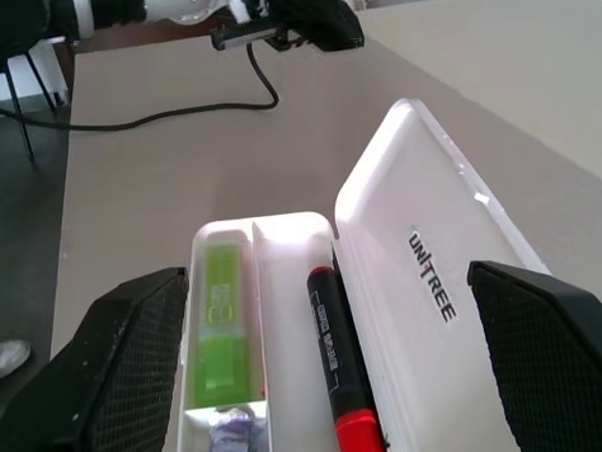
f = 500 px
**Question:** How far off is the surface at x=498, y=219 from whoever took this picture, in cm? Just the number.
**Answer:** 19.5

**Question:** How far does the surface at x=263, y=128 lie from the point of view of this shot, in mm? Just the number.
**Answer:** 468

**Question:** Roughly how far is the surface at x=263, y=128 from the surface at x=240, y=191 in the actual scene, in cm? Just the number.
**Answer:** 9.9

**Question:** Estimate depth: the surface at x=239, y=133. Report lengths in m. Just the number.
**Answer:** 0.463

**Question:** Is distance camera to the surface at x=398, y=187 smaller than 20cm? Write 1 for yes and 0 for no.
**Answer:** 0

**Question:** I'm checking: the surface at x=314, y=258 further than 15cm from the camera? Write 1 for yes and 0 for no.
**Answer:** 1

